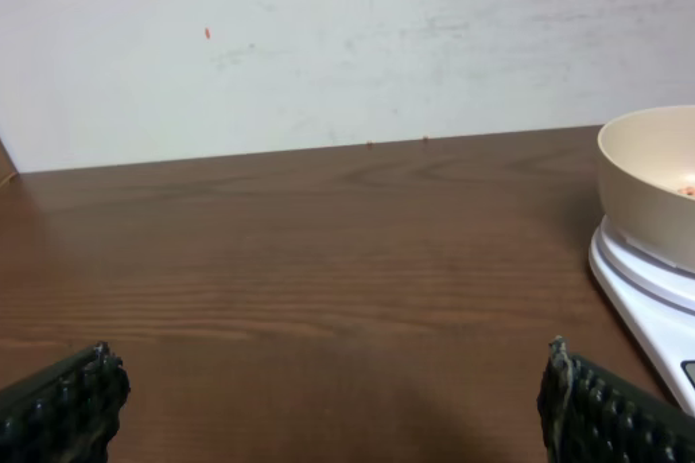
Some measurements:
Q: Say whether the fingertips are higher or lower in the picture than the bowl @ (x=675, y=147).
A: Lower.
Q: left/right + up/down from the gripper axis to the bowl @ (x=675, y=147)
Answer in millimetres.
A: Right: 276 millimetres / down: 29 millimetres.
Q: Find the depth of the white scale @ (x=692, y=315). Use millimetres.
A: 271 millimetres.
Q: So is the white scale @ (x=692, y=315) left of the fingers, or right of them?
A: Right.
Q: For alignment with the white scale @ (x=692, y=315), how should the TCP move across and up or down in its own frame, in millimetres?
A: Right: 223 millimetres / down: 100 millimetres.
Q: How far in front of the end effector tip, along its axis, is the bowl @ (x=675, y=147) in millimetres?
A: 274 millimetres.
